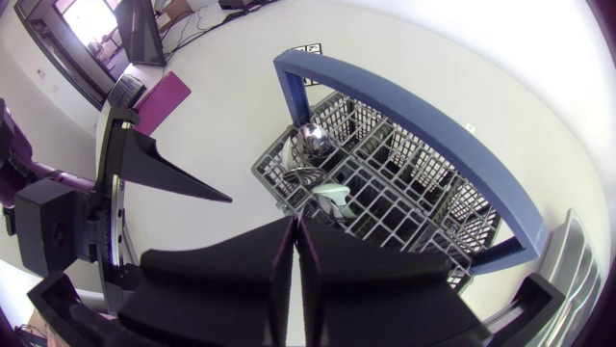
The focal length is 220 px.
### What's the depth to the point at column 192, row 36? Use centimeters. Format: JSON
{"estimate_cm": 75.9}

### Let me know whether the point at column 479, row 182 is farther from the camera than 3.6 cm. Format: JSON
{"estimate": true}

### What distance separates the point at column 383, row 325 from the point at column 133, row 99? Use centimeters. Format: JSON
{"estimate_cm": 88.9}

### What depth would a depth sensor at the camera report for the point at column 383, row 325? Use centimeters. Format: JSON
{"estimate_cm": 3.5}

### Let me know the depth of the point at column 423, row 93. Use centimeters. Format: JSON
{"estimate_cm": 34.5}

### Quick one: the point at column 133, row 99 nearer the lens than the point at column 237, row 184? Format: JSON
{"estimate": false}

